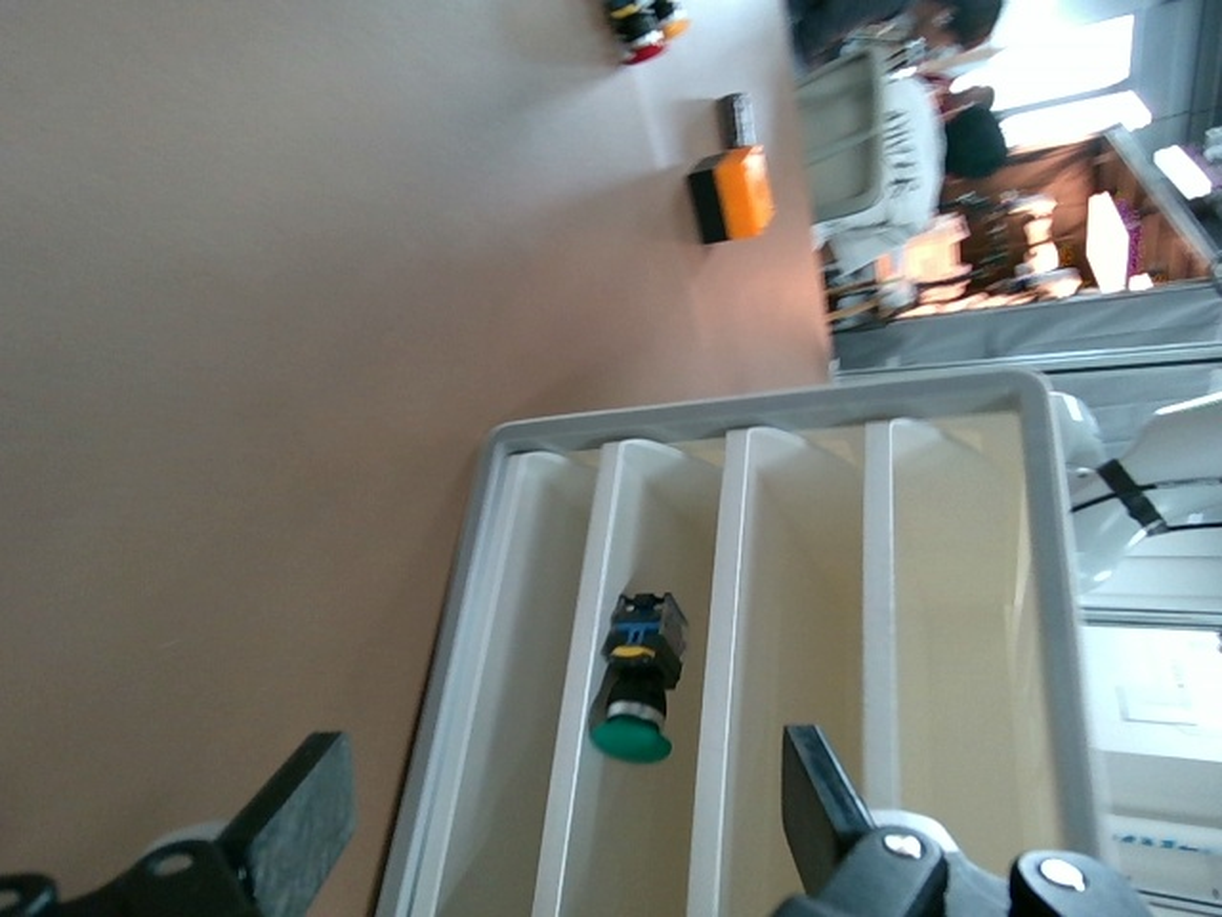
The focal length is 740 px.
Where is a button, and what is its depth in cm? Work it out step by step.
Position in the image: (632, 686)
Edges: (626, 760), (650, 592)
Apparent span = sqrt((650 - 626)^2 + (760 - 592)^2) = 170 px
Physical span ≈ 8.2 cm
Distance from the camera = focal length * physical span / apparent span = 740 * 8.2 / 170 = 35.7 cm
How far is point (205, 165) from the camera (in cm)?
27.9
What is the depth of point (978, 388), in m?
0.333
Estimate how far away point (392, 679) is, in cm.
35.5
